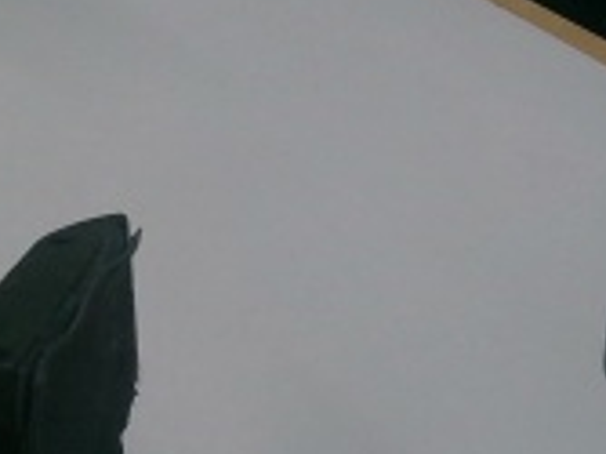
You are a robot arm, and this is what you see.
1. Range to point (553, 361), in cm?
23.9 centimeters
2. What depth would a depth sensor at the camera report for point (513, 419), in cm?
21.7 centimeters
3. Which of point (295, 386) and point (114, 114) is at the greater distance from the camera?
point (114, 114)
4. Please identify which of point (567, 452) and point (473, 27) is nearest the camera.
point (567, 452)
